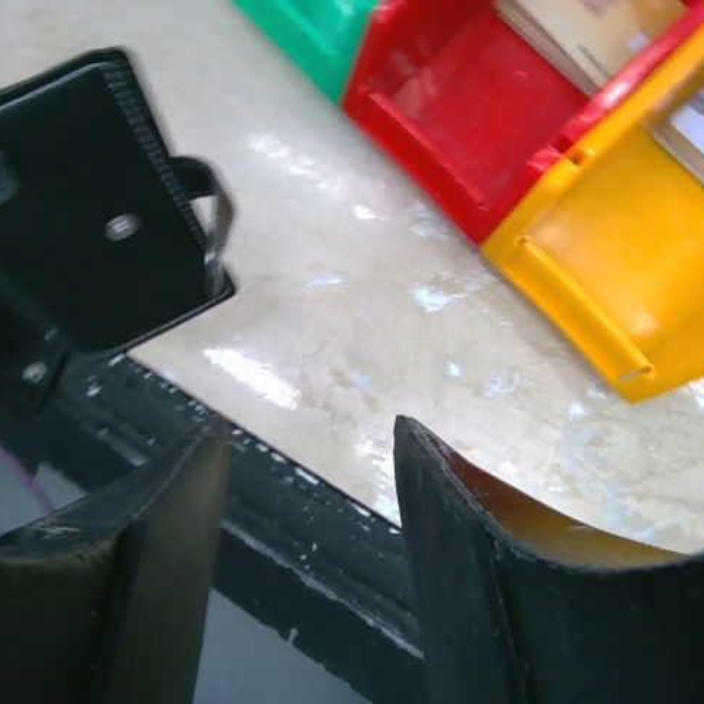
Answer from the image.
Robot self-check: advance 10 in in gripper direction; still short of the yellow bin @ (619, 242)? No.
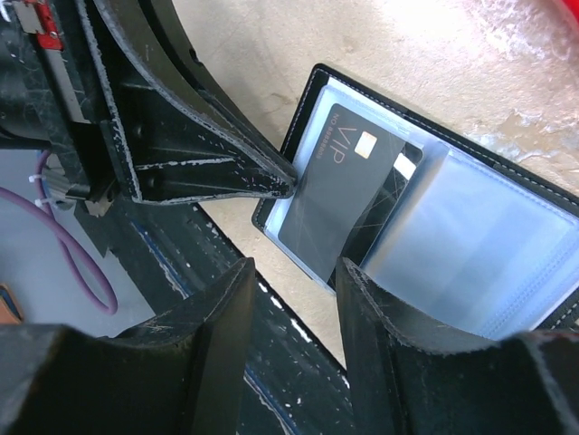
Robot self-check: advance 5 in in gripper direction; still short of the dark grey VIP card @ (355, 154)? No.
